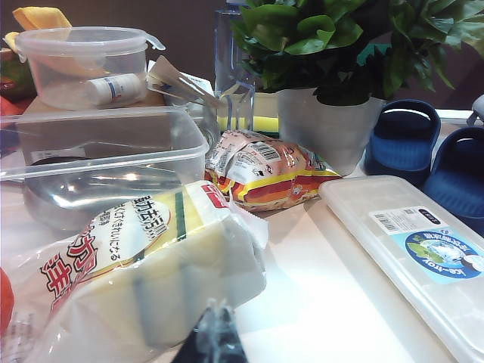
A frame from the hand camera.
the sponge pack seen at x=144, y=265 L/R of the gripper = left
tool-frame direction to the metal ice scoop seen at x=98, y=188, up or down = down
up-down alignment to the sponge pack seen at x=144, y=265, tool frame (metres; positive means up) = -0.075
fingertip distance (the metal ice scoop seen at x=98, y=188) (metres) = 0.246
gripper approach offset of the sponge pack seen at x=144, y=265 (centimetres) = 9.2
